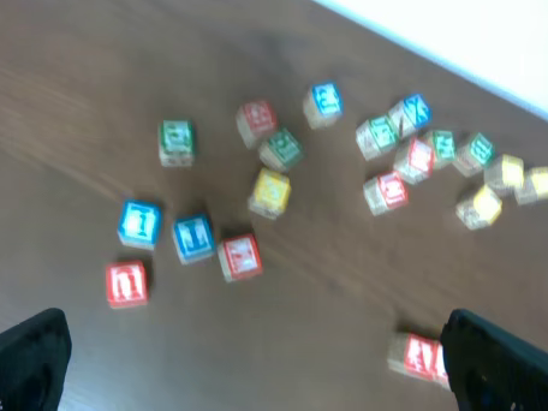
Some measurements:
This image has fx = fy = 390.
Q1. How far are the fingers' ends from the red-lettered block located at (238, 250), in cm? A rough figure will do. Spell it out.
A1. twenty-six centimetres

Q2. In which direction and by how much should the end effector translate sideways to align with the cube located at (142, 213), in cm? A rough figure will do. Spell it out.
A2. ten centimetres to the left

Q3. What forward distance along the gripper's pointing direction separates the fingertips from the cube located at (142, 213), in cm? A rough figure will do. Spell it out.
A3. twenty-three centimetres

